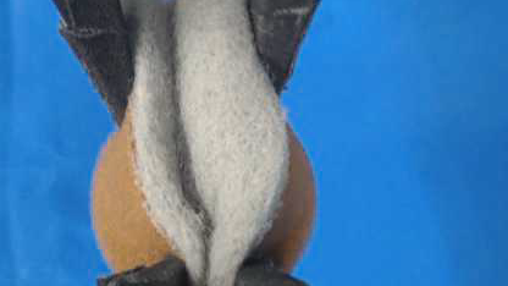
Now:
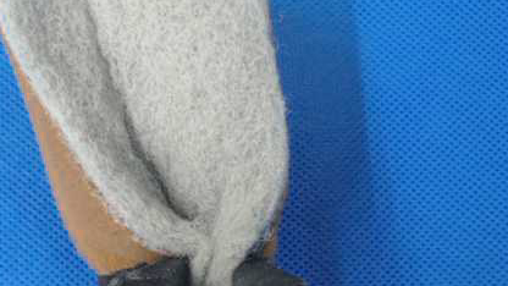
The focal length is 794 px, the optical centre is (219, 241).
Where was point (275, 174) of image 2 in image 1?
moved
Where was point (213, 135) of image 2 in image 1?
moved
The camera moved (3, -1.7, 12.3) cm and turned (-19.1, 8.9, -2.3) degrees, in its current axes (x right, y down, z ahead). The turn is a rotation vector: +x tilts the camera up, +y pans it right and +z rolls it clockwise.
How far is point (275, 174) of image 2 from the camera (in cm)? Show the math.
In image 1: it moved, so can't triangulate
Depth ≈ 15.1 cm
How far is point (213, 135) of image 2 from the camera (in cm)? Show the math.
In image 1: it moved, so can't triangulate
Depth ≈ 15.6 cm
